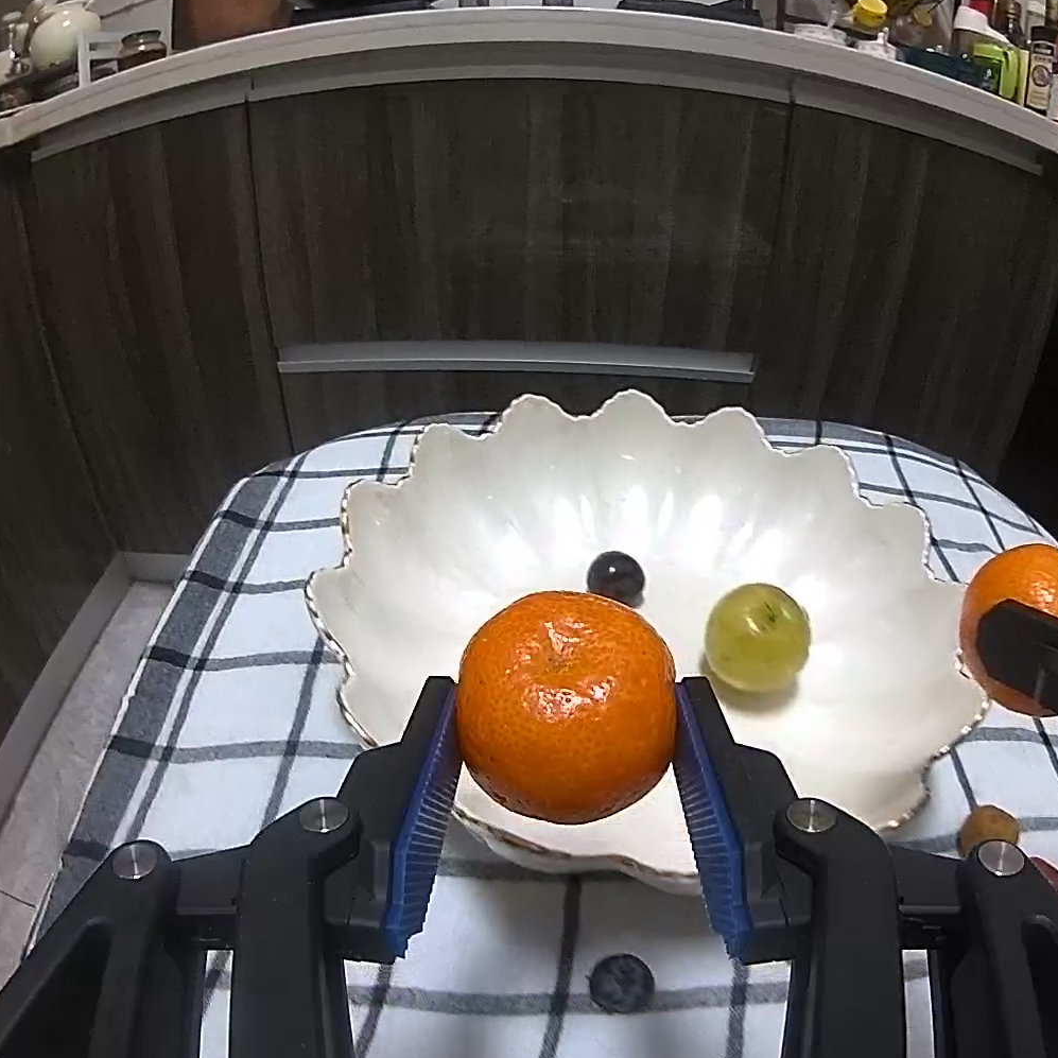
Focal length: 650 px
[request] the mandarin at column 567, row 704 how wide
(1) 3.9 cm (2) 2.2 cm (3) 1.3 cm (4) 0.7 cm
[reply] (1) 3.9 cm
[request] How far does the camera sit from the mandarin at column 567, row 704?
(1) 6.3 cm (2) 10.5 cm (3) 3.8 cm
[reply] (2) 10.5 cm
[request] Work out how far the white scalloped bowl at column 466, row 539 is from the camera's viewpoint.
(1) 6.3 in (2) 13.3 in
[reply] (2) 13.3 in
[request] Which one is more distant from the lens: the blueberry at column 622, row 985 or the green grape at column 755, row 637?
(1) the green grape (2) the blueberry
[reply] (1) the green grape
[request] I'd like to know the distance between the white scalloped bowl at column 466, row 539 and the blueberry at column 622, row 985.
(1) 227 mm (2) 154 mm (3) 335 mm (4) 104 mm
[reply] (1) 227 mm
